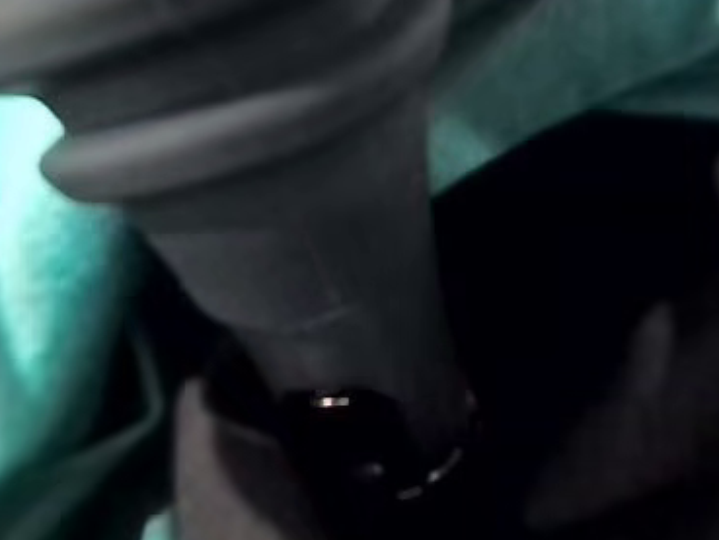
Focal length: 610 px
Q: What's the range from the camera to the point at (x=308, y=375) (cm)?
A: approximately 7 cm
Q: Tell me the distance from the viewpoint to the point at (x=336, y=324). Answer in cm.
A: approximately 7 cm
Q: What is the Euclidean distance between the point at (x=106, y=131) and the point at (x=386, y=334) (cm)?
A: approximately 4 cm
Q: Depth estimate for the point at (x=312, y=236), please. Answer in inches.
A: approximately 3 in
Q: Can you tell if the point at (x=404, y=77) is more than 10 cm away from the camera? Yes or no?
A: no
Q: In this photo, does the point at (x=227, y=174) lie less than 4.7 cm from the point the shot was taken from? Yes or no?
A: no
